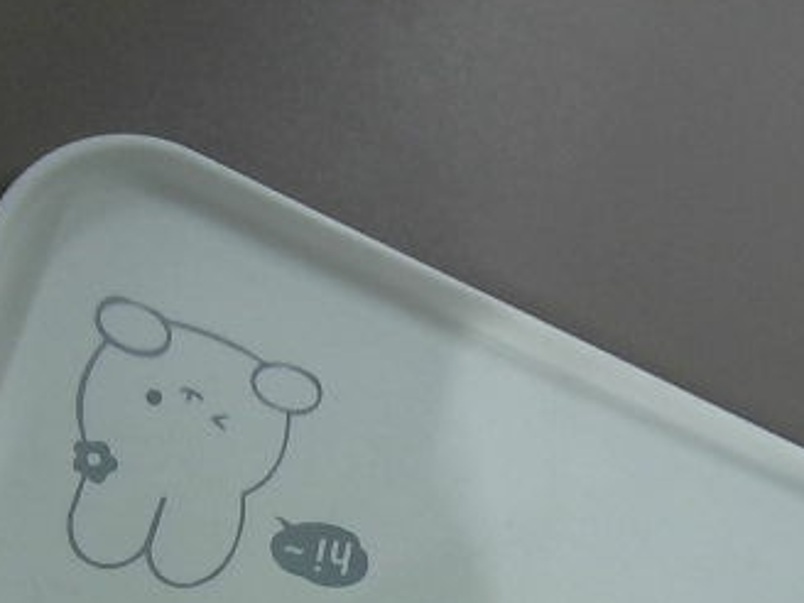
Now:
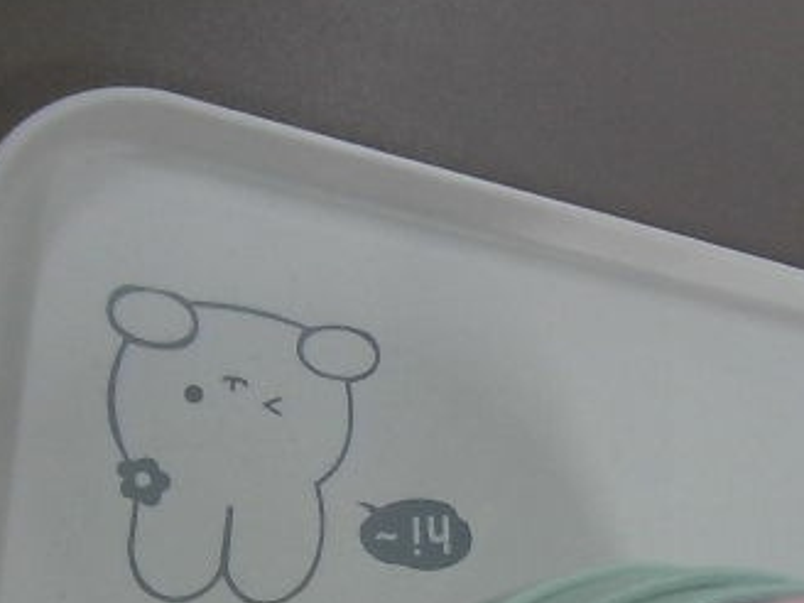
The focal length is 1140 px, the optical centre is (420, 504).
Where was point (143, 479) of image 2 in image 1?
[94, 458]
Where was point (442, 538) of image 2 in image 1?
[342, 561]
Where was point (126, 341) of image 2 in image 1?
[105, 342]
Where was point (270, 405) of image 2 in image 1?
[218, 420]
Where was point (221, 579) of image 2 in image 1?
[143, 557]
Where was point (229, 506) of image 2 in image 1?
[163, 497]
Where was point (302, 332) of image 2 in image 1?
[259, 364]
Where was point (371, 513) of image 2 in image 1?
[284, 528]
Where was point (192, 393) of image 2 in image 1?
[152, 396]
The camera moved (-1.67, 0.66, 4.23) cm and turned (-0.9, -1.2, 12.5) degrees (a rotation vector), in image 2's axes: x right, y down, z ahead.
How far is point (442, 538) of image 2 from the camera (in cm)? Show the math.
Match in image 1: (342, 561)
Lens distortion: small
Corrected for the turn = (342, 561) rotated by (0.9, 1.2, -12.5) degrees = (378, 556)
Shift in x = 378 - 442 = -64 px
Pixels from centre = 378 - 420 = -42 px
Depth = (focal length × move right - pixels from centre × move ahead) / shift = (1140 × (-1.67) - (-42) × 4.23) / (-64) = (-1903.8 - (-177.66)) / (-64) = -1726.14 / (-64) = 27.0 cm
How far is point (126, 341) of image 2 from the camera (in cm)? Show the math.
Match in image 1: (105, 342)
Lens distortion: small
Corrected for the turn = (105, 342) rotated by (0.9, 1.2, -12.5) degrees = (100, 394)
Shift in y = 394 - 341 = 53 px
Pixels from centre = 394 - 504 = -110 px
Depth = (focal length × move down - pixels from centre × move ahead) / shift = (1140 × 0.66 - (-110) × 4.23) / 53 = (752.4 - (-465.3)) / 53 = 1217.7 / 53 = 23.0 cm
